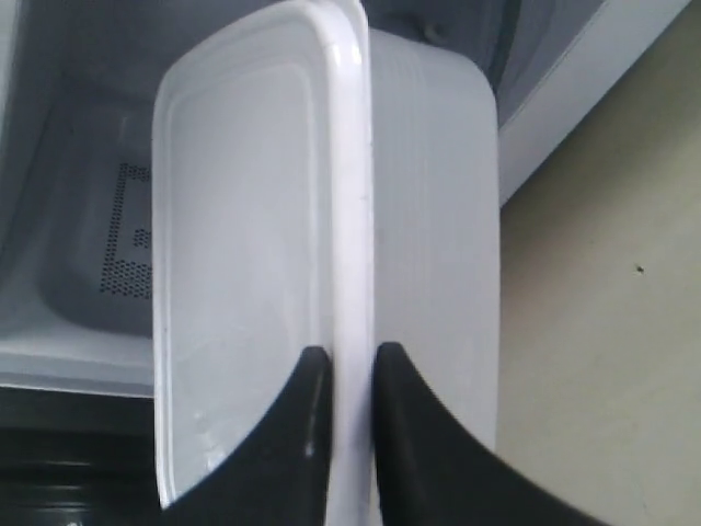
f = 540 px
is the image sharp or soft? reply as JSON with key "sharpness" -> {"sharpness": "soft"}
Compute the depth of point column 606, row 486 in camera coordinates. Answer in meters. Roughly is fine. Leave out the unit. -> 0.21
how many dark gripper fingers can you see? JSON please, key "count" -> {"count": 2}
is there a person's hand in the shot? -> No, there's no hand visible in the shot.
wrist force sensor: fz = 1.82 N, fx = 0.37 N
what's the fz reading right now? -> The fz reading is 1.82 N.
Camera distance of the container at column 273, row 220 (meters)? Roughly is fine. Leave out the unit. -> 0.16
